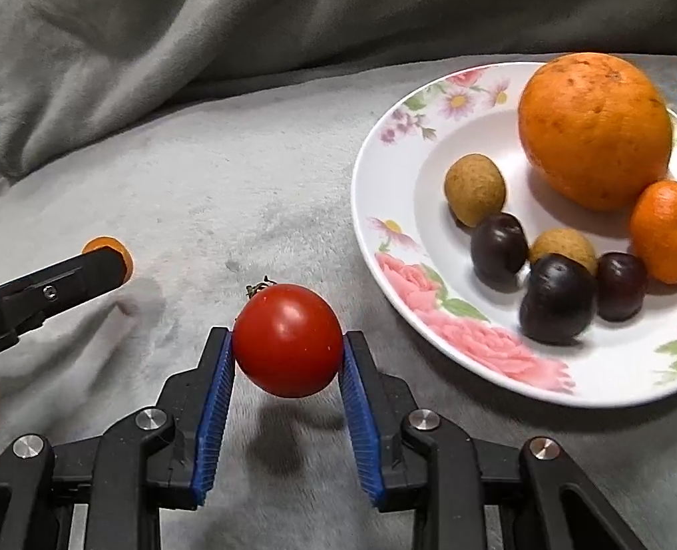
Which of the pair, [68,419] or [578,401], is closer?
[578,401]

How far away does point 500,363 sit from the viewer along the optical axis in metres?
0.11

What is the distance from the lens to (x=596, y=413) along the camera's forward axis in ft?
0.37

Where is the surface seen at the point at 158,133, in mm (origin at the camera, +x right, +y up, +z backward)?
(-138, 109, -281)

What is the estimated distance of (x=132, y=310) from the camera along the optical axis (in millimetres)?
186

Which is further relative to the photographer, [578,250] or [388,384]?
[578,250]

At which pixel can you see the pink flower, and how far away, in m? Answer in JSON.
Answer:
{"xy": [417, 276], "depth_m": 0.136}

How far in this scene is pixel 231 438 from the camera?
0.14 metres

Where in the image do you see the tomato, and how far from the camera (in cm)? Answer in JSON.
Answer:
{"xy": [288, 341], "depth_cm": 10.4}

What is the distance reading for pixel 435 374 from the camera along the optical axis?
13.8cm

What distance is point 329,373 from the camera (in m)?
0.11

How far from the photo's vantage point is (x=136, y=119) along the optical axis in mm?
297

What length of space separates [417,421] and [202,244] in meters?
0.16

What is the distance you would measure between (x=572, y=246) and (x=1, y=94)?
17.61 inches

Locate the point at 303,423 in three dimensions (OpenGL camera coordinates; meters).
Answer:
(-0.011, -0.052, -0.136)

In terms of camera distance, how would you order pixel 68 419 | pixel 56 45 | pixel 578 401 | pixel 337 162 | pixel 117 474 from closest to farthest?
pixel 117 474
pixel 578 401
pixel 68 419
pixel 337 162
pixel 56 45

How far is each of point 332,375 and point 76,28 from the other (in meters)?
0.34

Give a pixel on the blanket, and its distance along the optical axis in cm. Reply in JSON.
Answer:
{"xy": [213, 192], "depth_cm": 22.4}

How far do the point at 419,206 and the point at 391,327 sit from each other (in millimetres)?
50

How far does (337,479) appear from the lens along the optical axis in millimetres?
122
